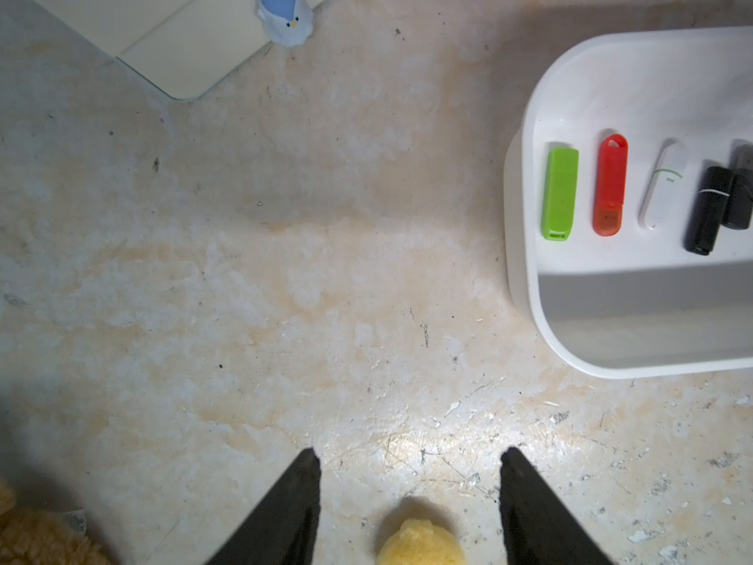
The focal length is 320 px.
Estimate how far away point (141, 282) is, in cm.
21.6
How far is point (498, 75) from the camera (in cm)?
22.0
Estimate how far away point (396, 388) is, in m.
0.228
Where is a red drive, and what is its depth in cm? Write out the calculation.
Location: (613, 149)
Edge pixels: (605, 235), (615, 134)
Size in pixels = sqrt((615 - 605)^2 + (235 - 134)^2) = 101 px
Physical size: about 6.6 cm
Depth = focal length * physical size / size in pixels = 320 * 6.6 / 101 = 20.9 cm
